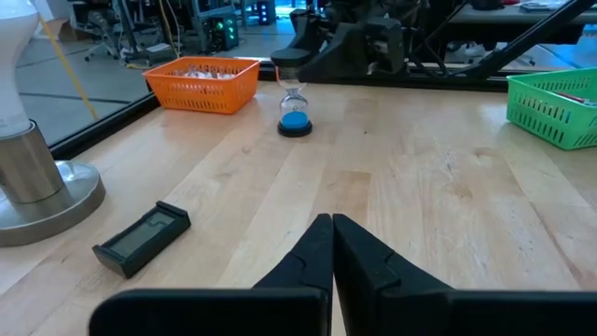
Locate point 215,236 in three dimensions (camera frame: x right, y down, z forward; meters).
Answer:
(-0.069, 0.053, 0.242)

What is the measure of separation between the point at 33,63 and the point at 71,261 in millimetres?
5224

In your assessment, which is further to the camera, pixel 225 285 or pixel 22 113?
pixel 22 113

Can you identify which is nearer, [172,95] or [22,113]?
[22,113]

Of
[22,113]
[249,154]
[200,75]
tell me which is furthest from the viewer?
[200,75]

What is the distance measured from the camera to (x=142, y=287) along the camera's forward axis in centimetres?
20.4

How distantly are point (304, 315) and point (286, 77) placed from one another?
0.34 m

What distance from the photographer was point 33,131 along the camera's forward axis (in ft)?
0.79

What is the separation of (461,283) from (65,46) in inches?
228.56

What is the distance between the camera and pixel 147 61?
3.67 metres

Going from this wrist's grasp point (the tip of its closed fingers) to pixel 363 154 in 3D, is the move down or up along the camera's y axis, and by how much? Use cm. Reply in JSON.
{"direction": "up", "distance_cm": 3.8}

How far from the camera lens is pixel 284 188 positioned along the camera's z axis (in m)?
0.29

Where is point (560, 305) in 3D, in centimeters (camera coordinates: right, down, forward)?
(3.0, 1.6, 3.5)

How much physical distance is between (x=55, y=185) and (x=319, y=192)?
0.23m

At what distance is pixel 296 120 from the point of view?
1.263 feet

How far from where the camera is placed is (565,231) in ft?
0.77

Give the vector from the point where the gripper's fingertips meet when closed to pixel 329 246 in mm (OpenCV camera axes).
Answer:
(-3, 1, -31)

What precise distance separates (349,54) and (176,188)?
230mm

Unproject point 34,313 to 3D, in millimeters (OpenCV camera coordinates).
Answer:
(-168, 90, 189)

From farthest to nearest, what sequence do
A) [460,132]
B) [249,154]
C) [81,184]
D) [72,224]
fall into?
[460,132] > [249,154] > [81,184] > [72,224]

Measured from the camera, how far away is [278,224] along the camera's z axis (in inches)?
9.91

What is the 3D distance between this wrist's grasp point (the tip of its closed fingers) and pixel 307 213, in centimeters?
15.5

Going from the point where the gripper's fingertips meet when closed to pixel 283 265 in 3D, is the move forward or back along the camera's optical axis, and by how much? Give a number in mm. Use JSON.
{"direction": "back", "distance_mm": 42}

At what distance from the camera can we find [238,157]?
0.35 m

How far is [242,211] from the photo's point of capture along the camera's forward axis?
0.27 metres

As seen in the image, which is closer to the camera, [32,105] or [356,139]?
[356,139]

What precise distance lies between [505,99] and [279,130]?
0.36 meters
